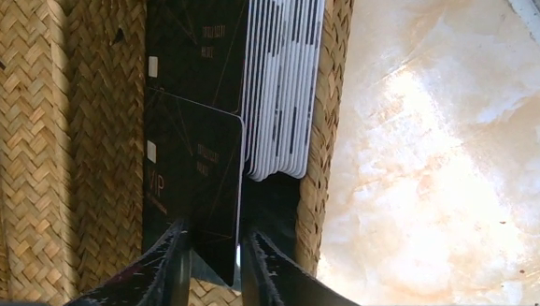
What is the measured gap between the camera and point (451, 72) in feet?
0.53

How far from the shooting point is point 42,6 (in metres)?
0.18

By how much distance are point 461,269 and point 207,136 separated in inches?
4.81

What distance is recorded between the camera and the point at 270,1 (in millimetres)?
106

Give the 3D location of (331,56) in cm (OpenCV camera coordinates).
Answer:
(1.7, -2.7, 11.8)

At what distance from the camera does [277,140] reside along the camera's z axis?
0.11 metres

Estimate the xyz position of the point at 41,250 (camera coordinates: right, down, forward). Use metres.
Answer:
(-0.126, 0.054, 0.208)

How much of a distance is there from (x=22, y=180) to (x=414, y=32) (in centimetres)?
20.0

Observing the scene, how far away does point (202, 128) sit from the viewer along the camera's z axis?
132 millimetres

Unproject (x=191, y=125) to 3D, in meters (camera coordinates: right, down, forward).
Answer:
(-0.027, -0.009, 0.140)

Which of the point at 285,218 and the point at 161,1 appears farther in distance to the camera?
the point at 161,1

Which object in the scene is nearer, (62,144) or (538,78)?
(62,144)

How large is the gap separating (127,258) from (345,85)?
12.3 cm

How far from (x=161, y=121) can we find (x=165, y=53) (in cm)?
2.7

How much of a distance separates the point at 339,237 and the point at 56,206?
14.4 cm

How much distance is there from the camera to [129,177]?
0.17m

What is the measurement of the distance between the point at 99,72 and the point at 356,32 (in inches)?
3.92

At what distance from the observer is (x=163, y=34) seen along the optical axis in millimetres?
156

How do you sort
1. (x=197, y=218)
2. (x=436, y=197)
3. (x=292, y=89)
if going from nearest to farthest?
(x=292, y=89)
(x=197, y=218)
(x=436, y=197)

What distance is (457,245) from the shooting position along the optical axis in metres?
0.17

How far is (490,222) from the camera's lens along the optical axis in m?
0.17

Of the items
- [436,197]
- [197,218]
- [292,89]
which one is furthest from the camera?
[436,197]

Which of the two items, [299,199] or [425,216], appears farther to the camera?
[425,216]
